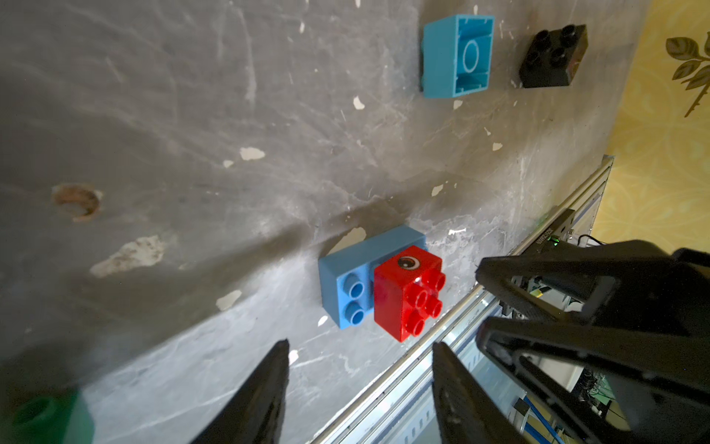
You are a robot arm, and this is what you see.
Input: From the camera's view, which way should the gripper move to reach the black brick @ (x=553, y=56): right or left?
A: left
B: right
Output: B: right
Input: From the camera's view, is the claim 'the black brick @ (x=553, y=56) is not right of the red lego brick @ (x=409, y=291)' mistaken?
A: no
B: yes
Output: B: yes
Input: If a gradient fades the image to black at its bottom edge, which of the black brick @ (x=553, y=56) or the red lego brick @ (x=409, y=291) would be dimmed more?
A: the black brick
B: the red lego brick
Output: B: the red lego brick
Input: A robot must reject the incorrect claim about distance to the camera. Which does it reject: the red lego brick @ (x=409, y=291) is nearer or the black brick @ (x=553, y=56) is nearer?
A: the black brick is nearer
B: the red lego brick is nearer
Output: A: the black brick is nearer
